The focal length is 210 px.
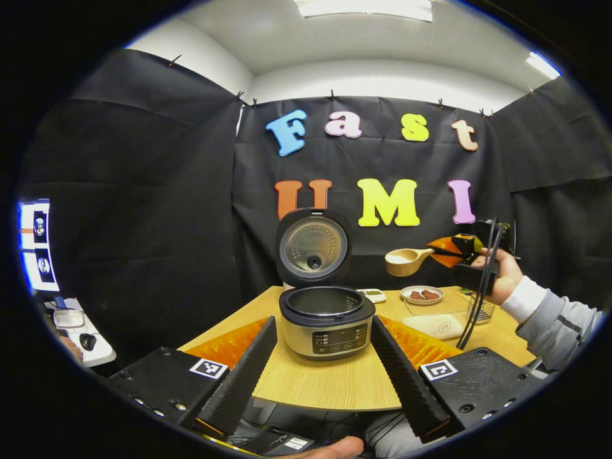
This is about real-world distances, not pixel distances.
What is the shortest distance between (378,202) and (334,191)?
24.7cm

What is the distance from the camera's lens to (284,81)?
3.903 feet

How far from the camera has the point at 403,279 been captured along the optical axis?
3.222 ft

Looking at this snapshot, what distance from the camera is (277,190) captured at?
3.649 feet

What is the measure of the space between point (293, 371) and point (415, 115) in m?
1.516

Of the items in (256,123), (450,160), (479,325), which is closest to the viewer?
(479,325)

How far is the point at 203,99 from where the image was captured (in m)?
0.808

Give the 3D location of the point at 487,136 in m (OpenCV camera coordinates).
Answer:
(1.212, -0.756, 0.824)

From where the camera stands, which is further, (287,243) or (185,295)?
(185,295)

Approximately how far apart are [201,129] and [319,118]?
0.706 metres

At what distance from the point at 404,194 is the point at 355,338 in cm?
90.5

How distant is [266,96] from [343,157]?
0.857 meters

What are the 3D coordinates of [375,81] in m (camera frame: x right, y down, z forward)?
(0.452, -1.231, 1.030)

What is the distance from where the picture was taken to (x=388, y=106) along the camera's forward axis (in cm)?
99.0

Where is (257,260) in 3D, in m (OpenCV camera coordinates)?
(-0.280, 0.200, 1.138)

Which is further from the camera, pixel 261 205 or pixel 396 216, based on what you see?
pixel 261 205

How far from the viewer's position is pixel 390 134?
39.59 inches

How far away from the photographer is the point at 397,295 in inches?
31.67

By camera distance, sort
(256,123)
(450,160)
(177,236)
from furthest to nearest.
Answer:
1. (256,123)
2. (450,160)
3. (177,236)

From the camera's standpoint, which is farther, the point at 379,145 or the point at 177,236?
the point at 379,145

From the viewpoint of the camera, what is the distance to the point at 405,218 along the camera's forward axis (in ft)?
3.254

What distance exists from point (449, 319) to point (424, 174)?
2.961ft

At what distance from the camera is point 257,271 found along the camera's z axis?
113.7cm
